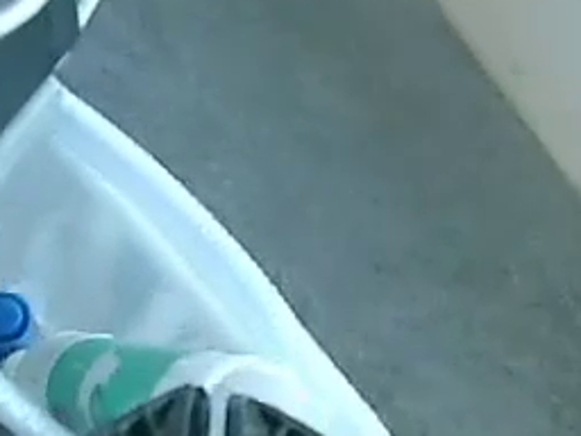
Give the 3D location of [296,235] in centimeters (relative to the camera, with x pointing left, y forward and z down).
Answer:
(-0.3, 45.9, 0.8)

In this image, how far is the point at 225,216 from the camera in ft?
1.468

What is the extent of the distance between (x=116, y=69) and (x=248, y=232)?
106 mm

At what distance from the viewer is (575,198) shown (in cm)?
57.4

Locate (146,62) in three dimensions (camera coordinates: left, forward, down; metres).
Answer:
(0.070, 0.497, -0.076)

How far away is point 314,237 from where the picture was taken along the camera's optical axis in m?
0.463

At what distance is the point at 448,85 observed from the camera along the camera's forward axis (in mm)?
598

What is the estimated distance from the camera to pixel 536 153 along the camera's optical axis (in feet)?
1.934

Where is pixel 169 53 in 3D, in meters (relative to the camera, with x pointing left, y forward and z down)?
(0.060, 0.509, -0.082)

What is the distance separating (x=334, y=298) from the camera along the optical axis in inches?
17.44

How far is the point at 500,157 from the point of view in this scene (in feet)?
1.870

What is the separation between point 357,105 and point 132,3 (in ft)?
0.423

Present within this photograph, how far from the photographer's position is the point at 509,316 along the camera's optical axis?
485 millimetres

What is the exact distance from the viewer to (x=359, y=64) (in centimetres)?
57.5

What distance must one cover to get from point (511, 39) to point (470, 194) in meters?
0.128
